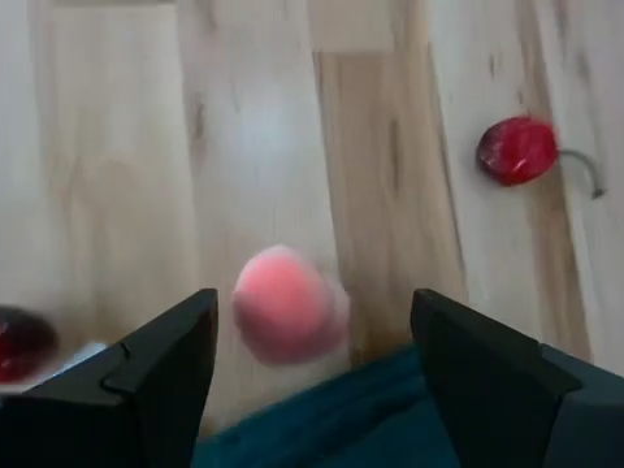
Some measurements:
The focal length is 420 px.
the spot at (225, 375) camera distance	12.8cm
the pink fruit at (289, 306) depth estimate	10.7cm
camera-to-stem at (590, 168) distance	16.2cm
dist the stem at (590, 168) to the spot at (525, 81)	4.0cm
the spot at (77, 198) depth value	12.4cm
